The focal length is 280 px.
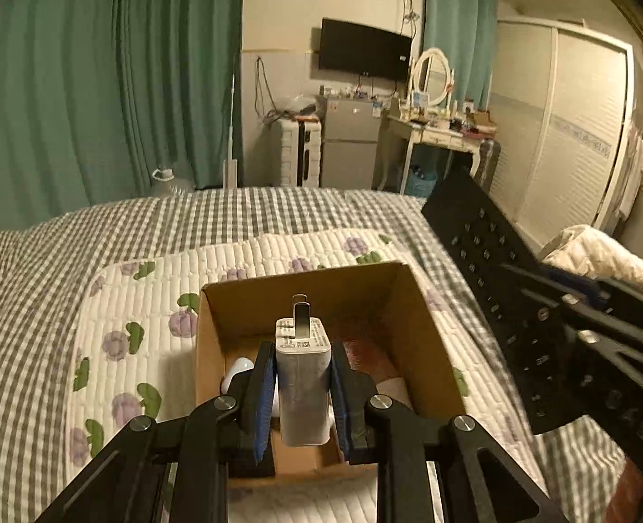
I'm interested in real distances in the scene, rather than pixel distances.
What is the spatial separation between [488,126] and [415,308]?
239.6 cm

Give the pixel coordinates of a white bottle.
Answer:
(238,370)

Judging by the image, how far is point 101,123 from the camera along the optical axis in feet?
3.917

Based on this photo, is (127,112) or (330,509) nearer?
(330,509)

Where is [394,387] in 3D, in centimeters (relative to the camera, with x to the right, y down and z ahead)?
(8.2, 13.7, 27.9)

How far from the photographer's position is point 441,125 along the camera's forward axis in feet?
6.149

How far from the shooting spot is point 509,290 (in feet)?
0.362

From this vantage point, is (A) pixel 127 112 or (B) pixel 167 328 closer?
(B) pixel 167 328

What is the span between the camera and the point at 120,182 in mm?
1553

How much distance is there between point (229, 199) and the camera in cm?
53.8

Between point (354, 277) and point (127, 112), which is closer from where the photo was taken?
point (354, 277)

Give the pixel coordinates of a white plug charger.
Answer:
(303,377)

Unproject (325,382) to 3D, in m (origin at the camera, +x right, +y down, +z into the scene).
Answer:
(0.002, 0.048, 0.105)

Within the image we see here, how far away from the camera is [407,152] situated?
1.845 m

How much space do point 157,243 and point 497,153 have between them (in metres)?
2.614

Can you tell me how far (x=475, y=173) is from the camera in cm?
207.9

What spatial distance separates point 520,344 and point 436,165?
8.380ft

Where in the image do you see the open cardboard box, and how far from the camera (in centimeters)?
(429, 331), 25.3 centimeters

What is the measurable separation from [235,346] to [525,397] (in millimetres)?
303

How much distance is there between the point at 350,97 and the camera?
5.499 feet
